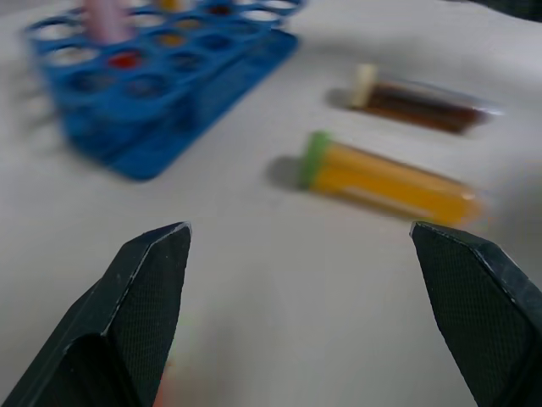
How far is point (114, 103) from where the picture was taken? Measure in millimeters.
183 millimeters.

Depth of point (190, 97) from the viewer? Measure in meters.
0.211 meters.

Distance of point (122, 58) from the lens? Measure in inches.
8.6 inches.

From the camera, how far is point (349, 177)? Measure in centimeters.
20.1 centimeters.

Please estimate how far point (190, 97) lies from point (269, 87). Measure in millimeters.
101 millimeters.

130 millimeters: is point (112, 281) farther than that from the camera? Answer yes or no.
No.

